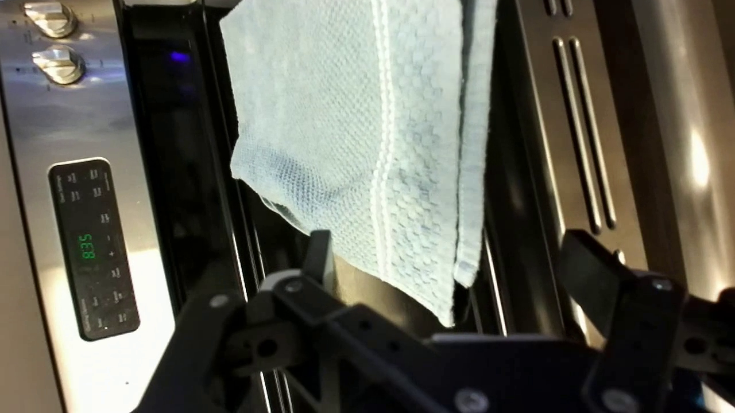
Find the distance between point (150, 243) and the camera. Give it in centimetres. Answer: 59.8
Find the distance between point (437, 223) and the camera. Give it in centimetres. Answer: 21.1
Find the distance between point (592, 115) and the camera. Give it in centimetres. Answer: 22.9
Find the distance between point (375, 212) and the camera. Give it in centimetres. Answer: 25.4
Find the distance between point (31, 56) and the camera. Give it in centimetres. Answer: 57.3
Find the distance between point (251, 70) and the camera. Give it in centimetres. Answer: 43.2
Along the viewing direction, how far away is point (267, 173)? Give it in centimetres. Answer: 37.6
distance point (592, 115) and point (31, 56)
Give it in centimetres. Answer: 69.2
